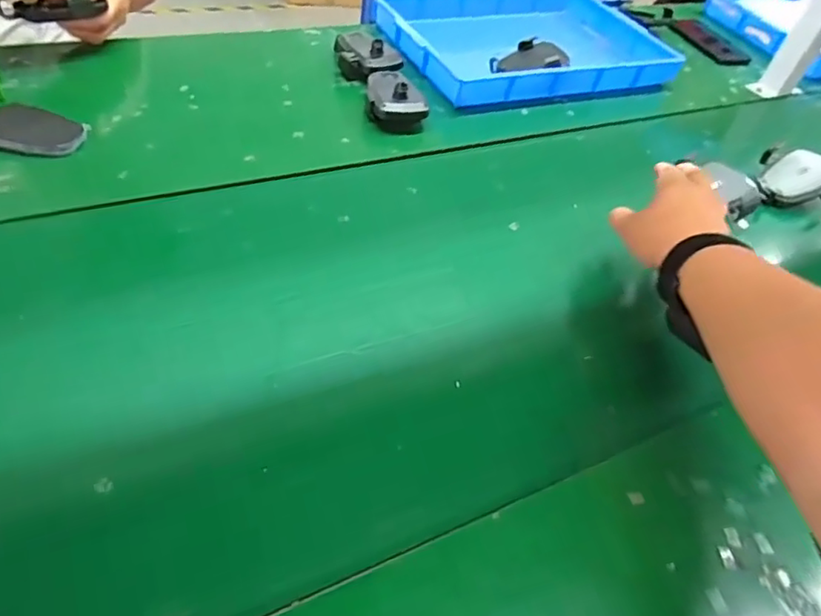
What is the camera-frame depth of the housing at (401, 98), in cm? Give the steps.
Opposite edges: (366, 105), (429, 105)
Actual size across the view ≈ 8.0 cm
Size in the image = 429 − 366 = 63 px
Focal length ≈ 570 px
Distance from the camera = focal length × actual size ÷ size in the image = 570 × 8.0 ÷ 63 = 72.4 cm
